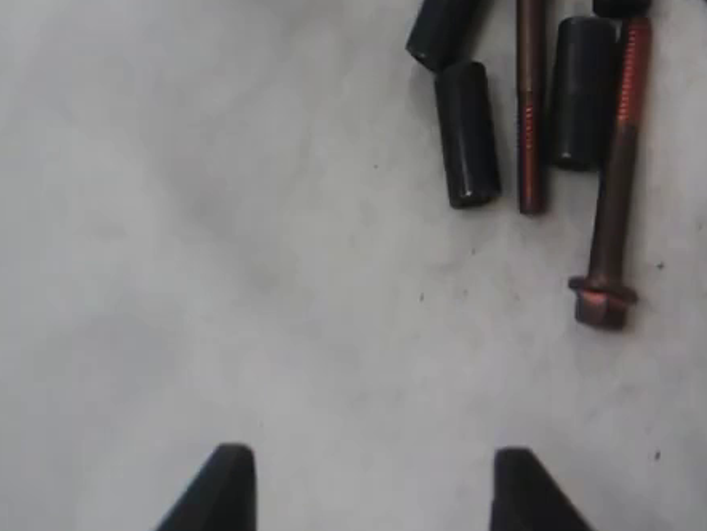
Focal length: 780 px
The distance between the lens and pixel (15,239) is 32.6 centimetres.
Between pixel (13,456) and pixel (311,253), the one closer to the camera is pixel (311,253).
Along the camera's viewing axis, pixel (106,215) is 30.6 centimetres out.
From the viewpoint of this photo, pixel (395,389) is 24.6 centimetres away.
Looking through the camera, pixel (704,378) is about 21.1 centimetres away.
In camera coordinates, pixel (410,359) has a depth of 24.5 centimetres.
